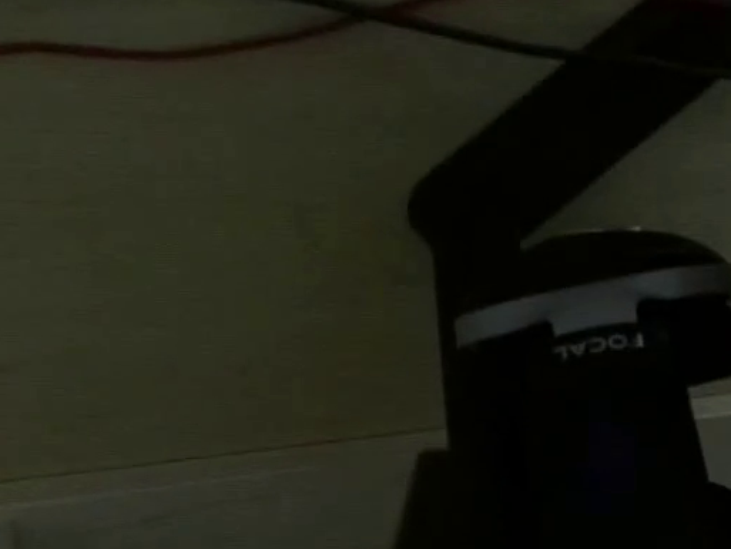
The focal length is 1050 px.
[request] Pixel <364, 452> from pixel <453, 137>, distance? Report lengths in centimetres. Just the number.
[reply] 21.2
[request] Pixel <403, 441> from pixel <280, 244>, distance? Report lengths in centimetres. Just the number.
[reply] 16.6
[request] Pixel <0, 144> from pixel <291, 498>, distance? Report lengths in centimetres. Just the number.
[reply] 26.5
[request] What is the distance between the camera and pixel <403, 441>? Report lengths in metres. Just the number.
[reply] 0.606
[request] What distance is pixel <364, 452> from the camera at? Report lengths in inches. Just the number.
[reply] 23.7
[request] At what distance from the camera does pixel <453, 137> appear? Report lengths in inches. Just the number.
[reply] 18.6
